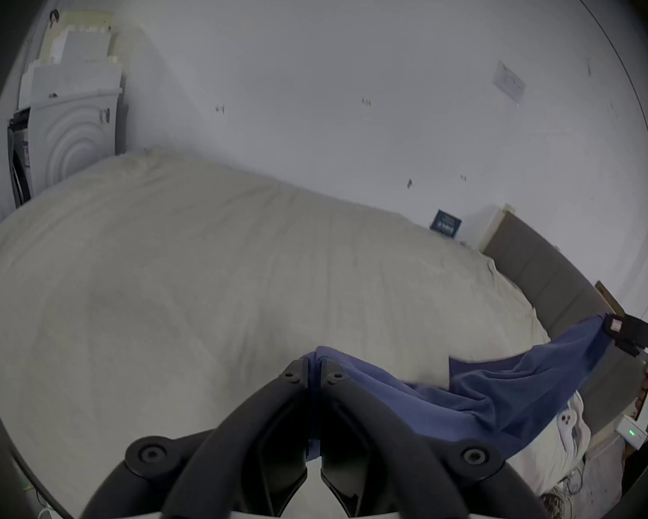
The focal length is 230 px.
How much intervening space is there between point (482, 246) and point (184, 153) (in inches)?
67.25

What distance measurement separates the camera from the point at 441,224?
1147mm

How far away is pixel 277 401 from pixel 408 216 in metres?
1.190

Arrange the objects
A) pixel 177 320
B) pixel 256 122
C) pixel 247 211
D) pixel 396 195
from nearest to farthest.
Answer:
1. pixel 177 320
2. pixel 247 211
3. pixel 256 122
4. pixel 396 195

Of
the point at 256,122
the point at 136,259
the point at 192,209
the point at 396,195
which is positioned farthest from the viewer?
the point at 396,195

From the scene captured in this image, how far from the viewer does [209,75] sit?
0.746 metres

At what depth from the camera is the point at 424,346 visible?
427mm

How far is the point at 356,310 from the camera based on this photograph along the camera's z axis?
45.0 cm

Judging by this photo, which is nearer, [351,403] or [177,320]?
[351,403]

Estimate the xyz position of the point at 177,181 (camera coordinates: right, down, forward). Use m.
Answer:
(-0.502, -0.272, 0.655)

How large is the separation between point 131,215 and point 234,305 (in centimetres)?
39.3

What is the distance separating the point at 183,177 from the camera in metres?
0.698

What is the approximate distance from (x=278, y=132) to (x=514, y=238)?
1254 mm

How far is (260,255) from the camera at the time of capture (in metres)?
0.485

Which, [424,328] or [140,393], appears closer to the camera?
[140,393]

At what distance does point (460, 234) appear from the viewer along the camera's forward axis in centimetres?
117.6

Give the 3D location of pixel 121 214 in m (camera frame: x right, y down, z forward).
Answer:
(-0.511, -0.117, 0.422)

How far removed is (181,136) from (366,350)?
1.237 meters

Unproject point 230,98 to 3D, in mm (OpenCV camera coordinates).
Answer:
(-419, -741, 821)

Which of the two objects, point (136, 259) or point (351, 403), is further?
point (136, 259)

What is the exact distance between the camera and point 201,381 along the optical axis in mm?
242

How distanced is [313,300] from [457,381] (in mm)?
324

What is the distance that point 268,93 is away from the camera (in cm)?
81.9
